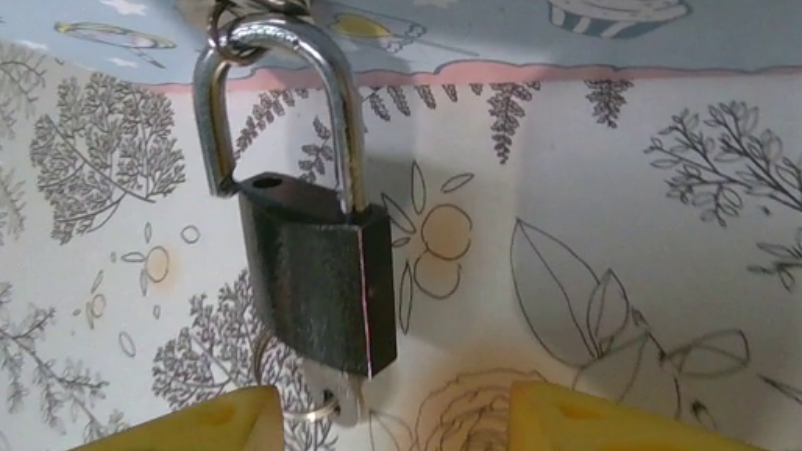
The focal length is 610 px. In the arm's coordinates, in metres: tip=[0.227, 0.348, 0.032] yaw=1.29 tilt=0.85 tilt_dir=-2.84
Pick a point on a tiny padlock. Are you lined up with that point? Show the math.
Tiny padlock: pixel (315, 241)
Going straight down, the gripper lands at: (449, 402)
Offset right in the picture ≈ -0.006 m
Offset up in the picture ≈ 0.025 m
Picture right, in the arm's axes = (cos(yaw), sin(yaw)) = (cos(1.29), sin(1.29)) = (0.277, 0.961)
Picture up, in the arm's axes = (-sin(yaw), cos(yaw)) = (-0.961, 0.277)
Move = offset right * picture right + offset up * picture up = -0.006 * (0.277, 0.961) + 0.025 * (-0.961, 0.277) = (-0.026, 0.001) m
Goal = tip + move = (0.227, 0.348) + (-0.026, 0.001) = (0.201, 0.349) m
Distance to move = sqrt((-0.026)^2 + 0.001^2) = 0.026 m
Lined up (within 0.02 m)? 0.026 >= 0.02, so no
